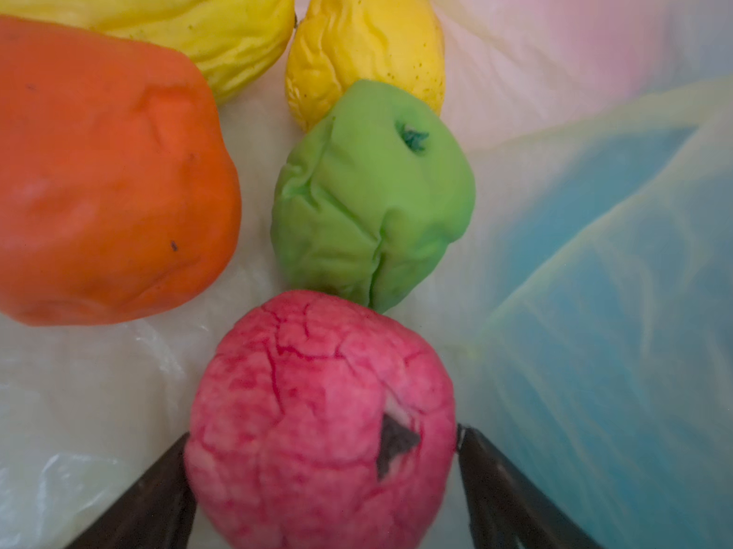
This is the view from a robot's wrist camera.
<question>How much distance separates the camera from the yellow fruit at (373, 40)? Tell me briefly.</question>
<answer>Looks like 11.0 centimeters.</answer>
<question>How much distance separates the camera from the green fruit at (373, 209)? Tell me briefly.</question>
<answer>Looks like 9.0 centimeters.</answer>
<question>How much distance separates the camera from the wrinkled pink fruit at (316, 371)? Tell me briefly.</question>
<answer>Looks like 7.6 centimeters.</answer>
<question>L/R offset to the yellow fruit at (373, 40) from the tips? Tell me briefly.</question>
<answer>Probably 1.7 centimeters right.</answer>
<question>Should the end effector go left or right so it's aligned with the green fruit at (373, 209)? Answer in a sentence.</question>
<answer>That's right.</answer>
